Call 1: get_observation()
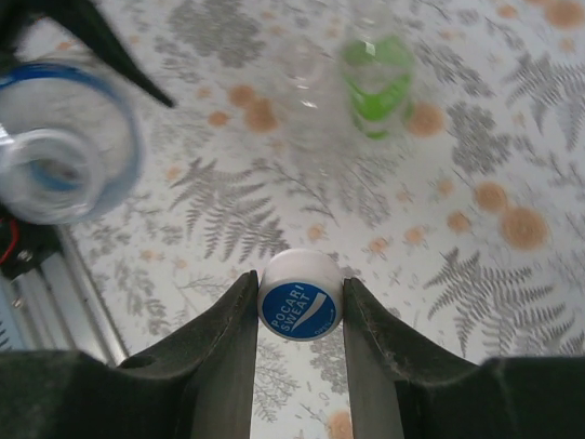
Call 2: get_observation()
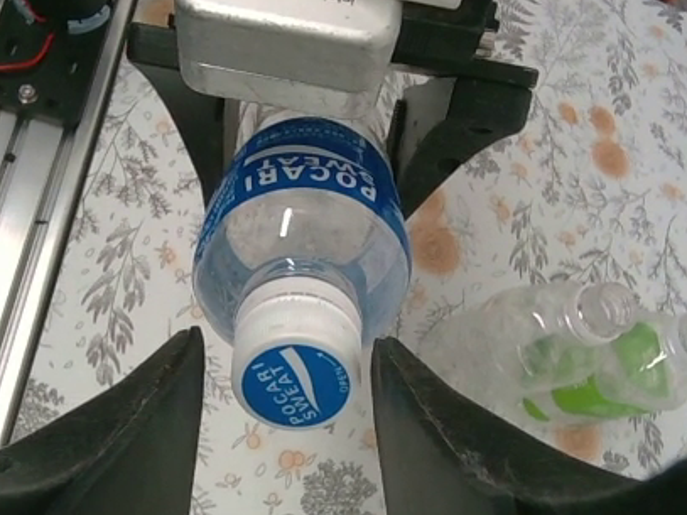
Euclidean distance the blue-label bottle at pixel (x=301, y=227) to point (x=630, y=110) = 57.9 centimeters
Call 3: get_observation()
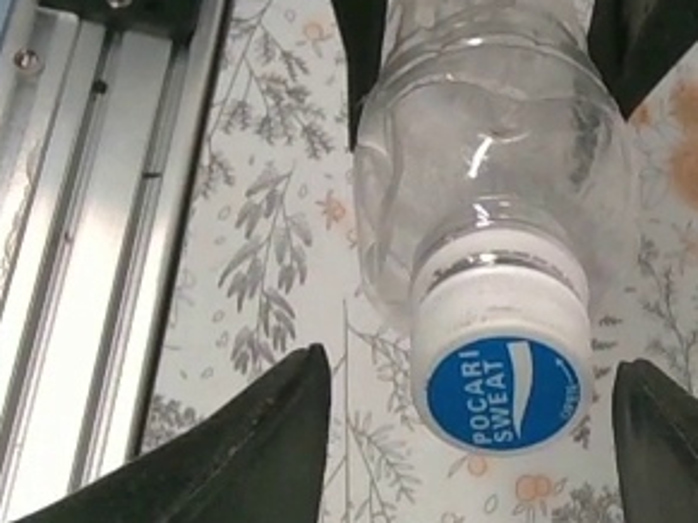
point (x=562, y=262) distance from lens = 16.0 centimeters
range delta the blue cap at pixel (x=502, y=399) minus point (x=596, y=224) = -4.3 centimeters
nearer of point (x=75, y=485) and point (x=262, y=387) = Point (x=262, y=387)
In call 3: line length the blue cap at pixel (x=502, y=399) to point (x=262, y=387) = 4.2 centimeters
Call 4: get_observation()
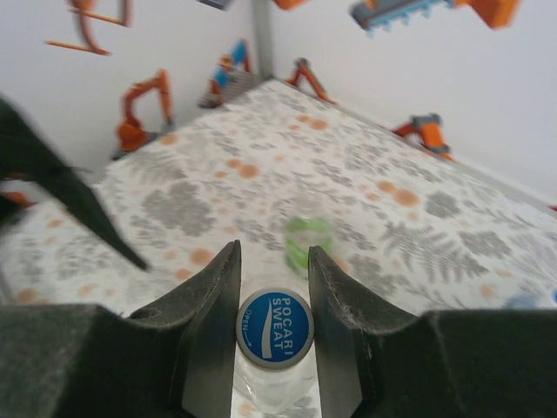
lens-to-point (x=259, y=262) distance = 52.7 centimeters
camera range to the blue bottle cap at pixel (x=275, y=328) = 11.9 centimeters
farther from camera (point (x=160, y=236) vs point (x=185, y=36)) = Point (x=185, y=36)
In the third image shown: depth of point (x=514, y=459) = 40.9 centimeters
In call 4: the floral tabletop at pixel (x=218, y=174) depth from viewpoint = 66.5 centimeters
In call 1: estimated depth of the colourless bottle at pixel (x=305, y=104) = 34.8 centimeters
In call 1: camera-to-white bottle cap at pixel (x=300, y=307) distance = 13.8 centimeters
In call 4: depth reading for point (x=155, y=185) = 65.5 centimeters
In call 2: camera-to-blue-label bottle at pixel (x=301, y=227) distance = 16.9 centimeters
